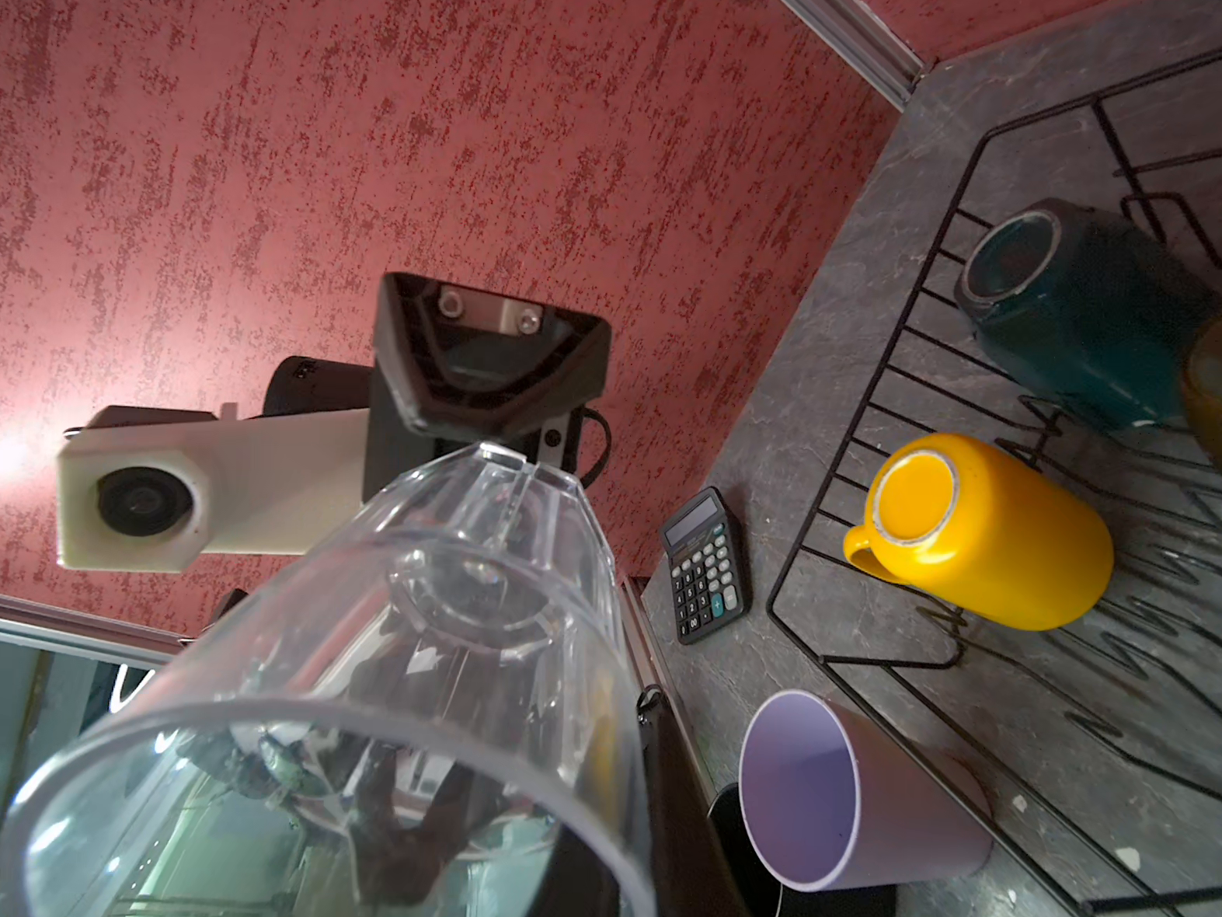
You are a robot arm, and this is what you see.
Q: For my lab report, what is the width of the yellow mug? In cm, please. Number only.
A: 7.4
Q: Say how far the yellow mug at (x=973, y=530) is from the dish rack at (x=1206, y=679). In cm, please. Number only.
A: 13.1
